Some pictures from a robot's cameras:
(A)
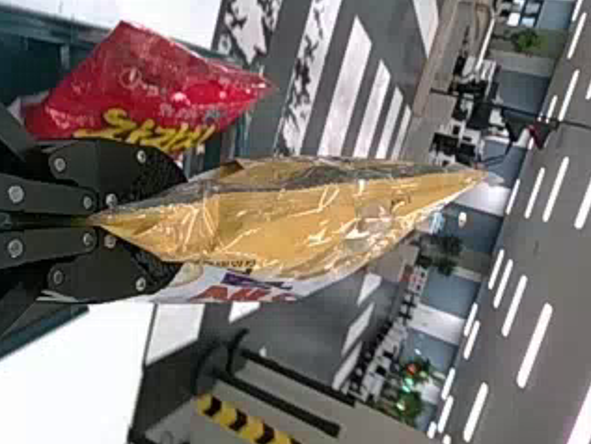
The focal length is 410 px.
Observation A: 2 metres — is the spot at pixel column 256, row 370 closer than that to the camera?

No

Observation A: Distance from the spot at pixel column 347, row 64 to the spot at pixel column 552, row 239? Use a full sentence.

The 3D distance between the spot at pixel column 552, row 239 and the spot at pixel column 347, row 64 comes to 5.41 metres.

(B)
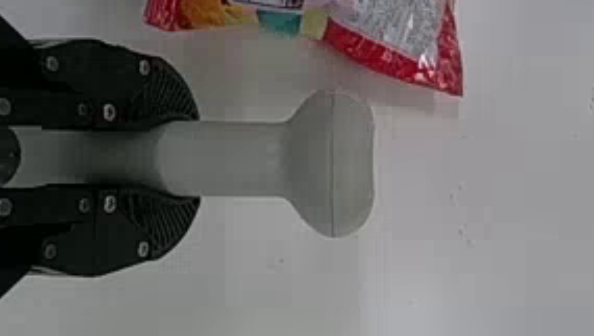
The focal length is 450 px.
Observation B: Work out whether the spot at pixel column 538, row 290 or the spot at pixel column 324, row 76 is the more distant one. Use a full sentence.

Between the spot at pixel column 538, row 290 and the spot at pixel column 324, row 76, the more distant from the lens is the spot at pixel column 538, row 290.

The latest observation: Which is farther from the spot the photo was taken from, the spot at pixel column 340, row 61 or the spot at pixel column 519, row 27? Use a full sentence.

In terms of distance to the camera, between the spot at pixel column 340, row 61 and the spot at pixel column 519, row 27 the larger belongs to the spot at pixel column 519, row 27.

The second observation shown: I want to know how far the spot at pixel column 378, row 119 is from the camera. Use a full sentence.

The camera sees the spot at pixel column 378, row 119 at a depth of 0.35 metres.

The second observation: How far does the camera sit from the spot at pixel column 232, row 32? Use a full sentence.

The distance between the camera and the spot at pixel column 232, row 32 comes out to 0.31 metres.

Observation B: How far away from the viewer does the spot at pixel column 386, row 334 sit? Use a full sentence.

The depth of the spot at pixel column 386, row 334 is 0.33 metres.

